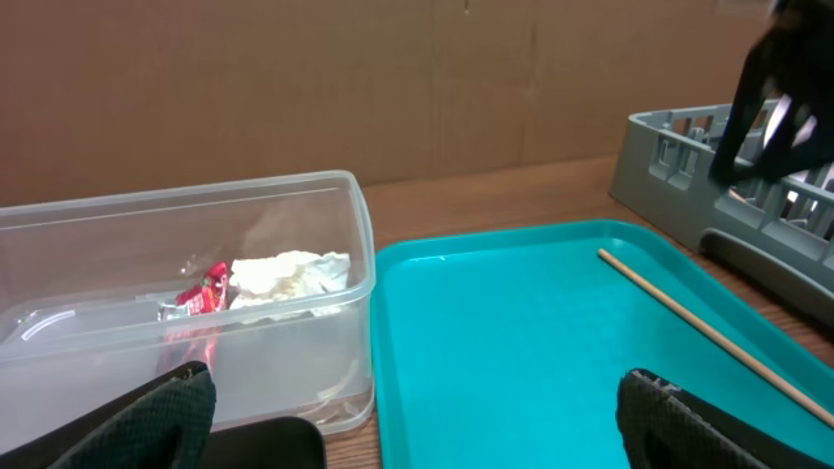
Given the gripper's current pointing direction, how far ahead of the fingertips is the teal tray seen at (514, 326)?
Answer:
8.4 inches
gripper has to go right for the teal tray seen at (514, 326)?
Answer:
yes
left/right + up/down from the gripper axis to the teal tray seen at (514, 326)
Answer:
right by 3.1 inches, down by 5.9 inches
